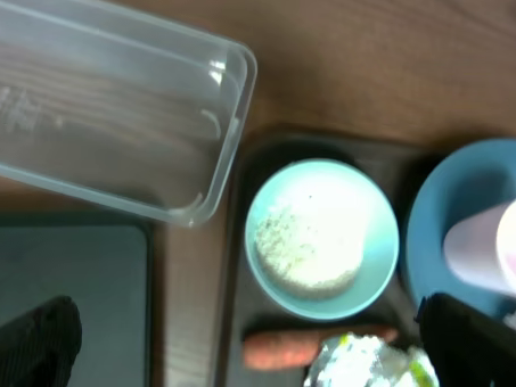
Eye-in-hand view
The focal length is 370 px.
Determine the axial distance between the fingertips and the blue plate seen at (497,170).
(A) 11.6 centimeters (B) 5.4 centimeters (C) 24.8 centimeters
C
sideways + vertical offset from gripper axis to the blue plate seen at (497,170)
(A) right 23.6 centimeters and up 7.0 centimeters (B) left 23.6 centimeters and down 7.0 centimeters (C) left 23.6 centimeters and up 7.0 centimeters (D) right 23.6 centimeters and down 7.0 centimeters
D
